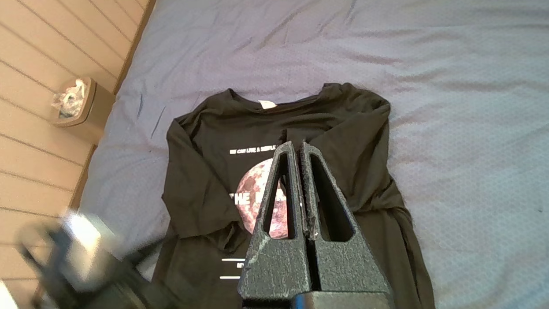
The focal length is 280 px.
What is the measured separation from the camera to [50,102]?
115.7 cm

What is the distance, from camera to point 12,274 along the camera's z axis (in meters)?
1.051

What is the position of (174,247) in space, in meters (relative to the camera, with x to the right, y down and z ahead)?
(-0.171, 0.158, 0.483)

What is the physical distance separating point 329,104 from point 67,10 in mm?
1333

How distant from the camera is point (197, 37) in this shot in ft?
2.248

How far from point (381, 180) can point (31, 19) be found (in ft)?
4.603

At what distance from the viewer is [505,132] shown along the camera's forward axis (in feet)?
1.392

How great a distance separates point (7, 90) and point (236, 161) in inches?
41.98

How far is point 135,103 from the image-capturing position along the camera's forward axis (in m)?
0.645

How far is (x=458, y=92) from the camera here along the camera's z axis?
0.465m

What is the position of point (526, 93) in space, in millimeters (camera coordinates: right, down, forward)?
(392, -95, 437)

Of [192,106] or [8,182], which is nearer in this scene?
[192,106]

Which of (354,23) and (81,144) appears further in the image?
(81,144)

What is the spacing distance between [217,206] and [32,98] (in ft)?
3.563

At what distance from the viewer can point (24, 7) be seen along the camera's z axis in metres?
1.066

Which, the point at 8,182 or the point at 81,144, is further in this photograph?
the point at 81,144

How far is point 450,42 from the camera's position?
0.499 m

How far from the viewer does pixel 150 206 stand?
0.532 m

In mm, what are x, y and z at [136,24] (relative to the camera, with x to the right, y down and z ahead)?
(-776, -733, 1578)

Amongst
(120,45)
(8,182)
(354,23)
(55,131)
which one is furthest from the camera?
(120,45)

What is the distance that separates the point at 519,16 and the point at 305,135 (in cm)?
41.9

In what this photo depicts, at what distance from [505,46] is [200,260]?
0.618m

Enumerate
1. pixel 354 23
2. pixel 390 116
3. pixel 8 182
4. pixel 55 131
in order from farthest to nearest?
pixel 55 131 > pixel 8 182 > pixel 354 23 > pixel 390 116
